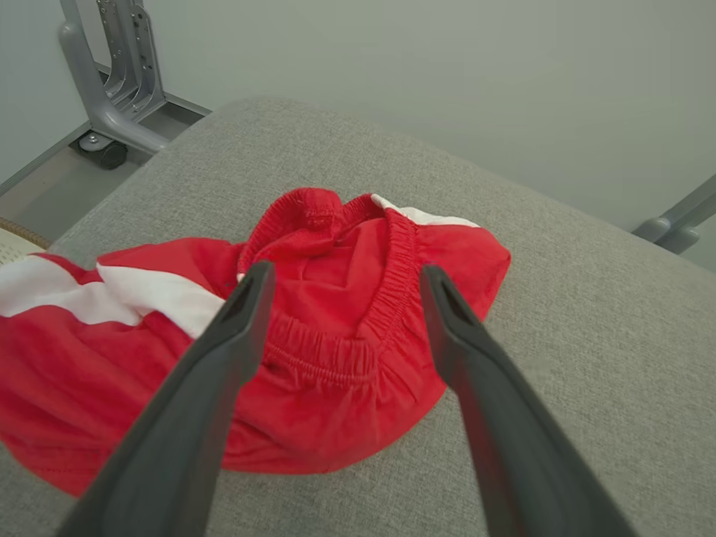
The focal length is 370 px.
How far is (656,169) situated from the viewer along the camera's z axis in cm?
53.4

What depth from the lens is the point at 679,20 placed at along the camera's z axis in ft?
1.286

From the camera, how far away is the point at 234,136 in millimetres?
247

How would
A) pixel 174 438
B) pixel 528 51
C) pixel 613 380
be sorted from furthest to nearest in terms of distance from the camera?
pixel 528 51, pixel 613 380, pixel 174 438

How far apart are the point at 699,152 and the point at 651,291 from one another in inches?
15.18

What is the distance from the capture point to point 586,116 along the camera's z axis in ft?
1.639

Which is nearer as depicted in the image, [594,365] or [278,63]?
[594,365]

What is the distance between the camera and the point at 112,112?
517mm

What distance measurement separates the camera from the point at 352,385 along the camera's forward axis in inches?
5.21

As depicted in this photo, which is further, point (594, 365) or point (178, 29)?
point (178, 29)

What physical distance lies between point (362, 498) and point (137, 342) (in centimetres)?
11.3

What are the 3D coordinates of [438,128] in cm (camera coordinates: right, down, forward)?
(12.3, -21.3, 55.2)

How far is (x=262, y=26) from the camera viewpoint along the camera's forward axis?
1.499 feet

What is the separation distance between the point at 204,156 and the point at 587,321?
268 millimetres

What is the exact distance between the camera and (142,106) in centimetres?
56.7

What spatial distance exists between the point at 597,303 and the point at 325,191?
198 millimetres

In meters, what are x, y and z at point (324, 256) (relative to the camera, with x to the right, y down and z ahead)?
(-0.016, -0.006, 0.178)
